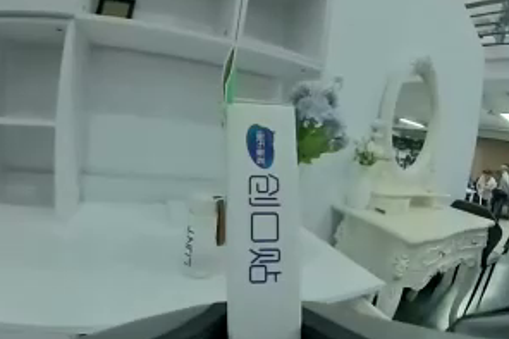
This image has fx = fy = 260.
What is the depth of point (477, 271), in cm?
130.9
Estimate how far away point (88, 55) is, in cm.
67.4
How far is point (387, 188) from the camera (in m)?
1.188
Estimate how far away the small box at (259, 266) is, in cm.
9.1
